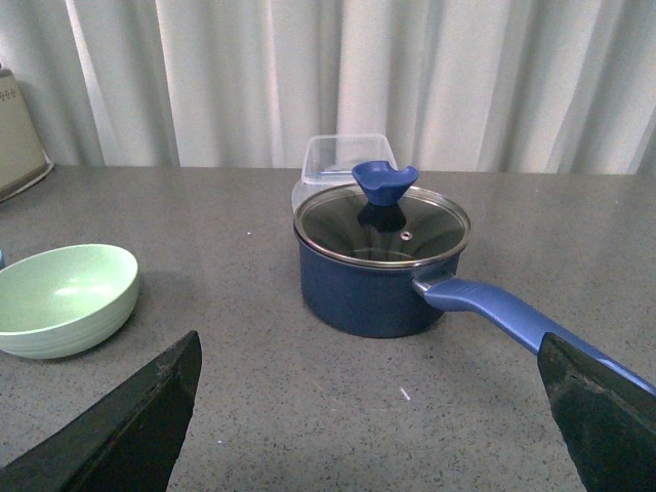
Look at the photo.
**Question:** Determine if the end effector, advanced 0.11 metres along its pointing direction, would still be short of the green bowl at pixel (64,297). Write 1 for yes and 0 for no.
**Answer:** 1

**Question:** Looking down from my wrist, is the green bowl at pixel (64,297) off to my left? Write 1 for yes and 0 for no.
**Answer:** 1

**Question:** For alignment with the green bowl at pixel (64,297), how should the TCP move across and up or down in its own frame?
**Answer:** left by 0.274 metres, then down by 0.174 metres

